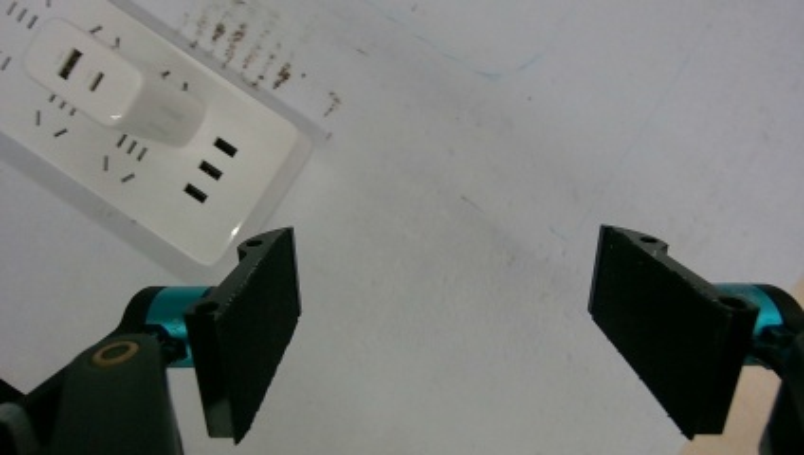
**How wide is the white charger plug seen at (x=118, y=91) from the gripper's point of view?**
Approximately 3.1 centimetres.

